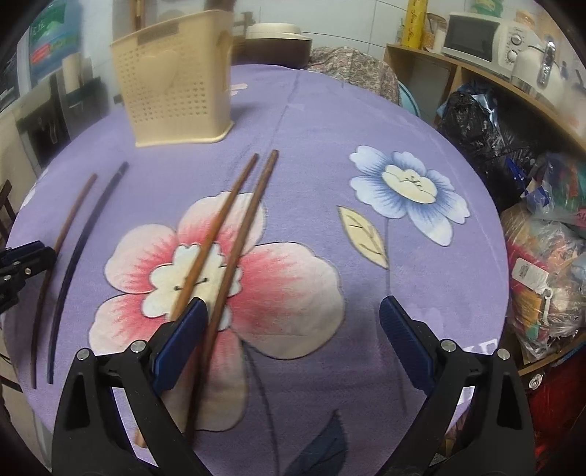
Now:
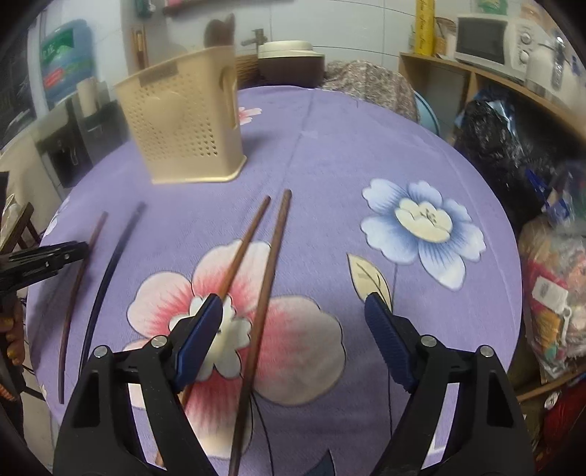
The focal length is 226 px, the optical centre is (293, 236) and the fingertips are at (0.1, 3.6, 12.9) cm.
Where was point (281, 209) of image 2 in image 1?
[269, 166]
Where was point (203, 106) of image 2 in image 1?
[198, 66]
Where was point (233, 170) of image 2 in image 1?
[221, 132]
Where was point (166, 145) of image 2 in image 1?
[155, 105]
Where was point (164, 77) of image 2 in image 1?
[163, 36]
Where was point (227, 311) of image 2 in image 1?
[215, 259]
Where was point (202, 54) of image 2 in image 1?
[204, 15]
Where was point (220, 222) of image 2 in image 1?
[207, 177]
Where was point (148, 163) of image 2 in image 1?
[133, 126]
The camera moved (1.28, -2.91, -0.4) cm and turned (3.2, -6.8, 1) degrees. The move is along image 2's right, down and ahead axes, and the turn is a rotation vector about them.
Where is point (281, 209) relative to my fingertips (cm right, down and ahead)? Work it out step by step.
Same point in image 1: (269, 166)
Lens distortion: too large to triangulate
Depth by eye ~ 21.2 cm
Right of the camera = (x - centre x) * depth / focal length = (281 - 293) * 21.2 / 226 = -1.1 cm
Down from the camera = (y - centre y) * depth / focal length = (209 - 236) * 21.2 / 226 = -2.5 cm
From the fingertips = (right, down, depth) - fingertips = (-1.1, -2.5, 21.2) - (0.1, 3.6, 12.9) = (-1.2, -6.1, 8.3) cm
If I closed now, would that point be between the fingertips? no
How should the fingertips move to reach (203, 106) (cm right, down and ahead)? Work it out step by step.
Same point in image 1: (198, 66)
Lens distortion: too large to triangulate
Depth by eye ~ 18.2 cm
Right of the camera ~ -8.9 cm
Down from the camera ~ -12.8 cm
From the fingertips = (right, down, depth) - fingertips = (-8.9, -12.8, 18.2) - (0.1, 3.6, 12.9) = (-9.0, -16.4, 5.3) cm
If I closed now, would that point be between the fingertips? no
